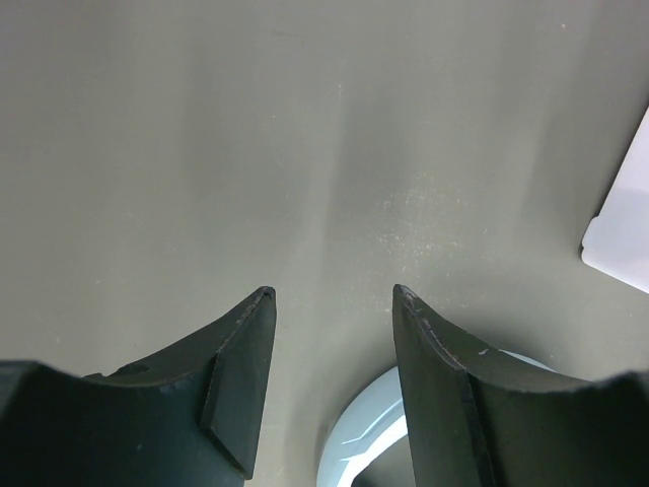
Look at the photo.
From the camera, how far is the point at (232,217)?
0.207 m
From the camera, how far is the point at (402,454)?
0.263 m
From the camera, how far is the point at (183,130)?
0.192 m
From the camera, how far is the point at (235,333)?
0.097 m
